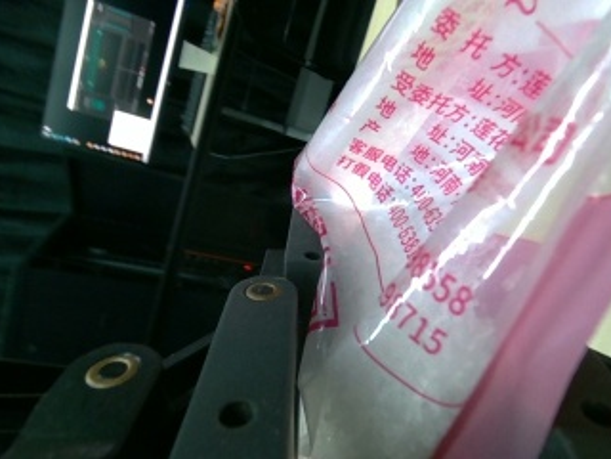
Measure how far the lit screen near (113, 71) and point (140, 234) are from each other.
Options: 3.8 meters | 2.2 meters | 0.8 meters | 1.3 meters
0.8 meters
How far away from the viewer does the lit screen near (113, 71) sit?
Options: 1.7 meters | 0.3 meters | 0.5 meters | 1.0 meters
1.7 meters
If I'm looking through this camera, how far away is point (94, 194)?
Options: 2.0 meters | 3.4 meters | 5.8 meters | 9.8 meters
2.0 meters
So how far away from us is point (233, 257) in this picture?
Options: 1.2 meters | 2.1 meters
2.1 meters
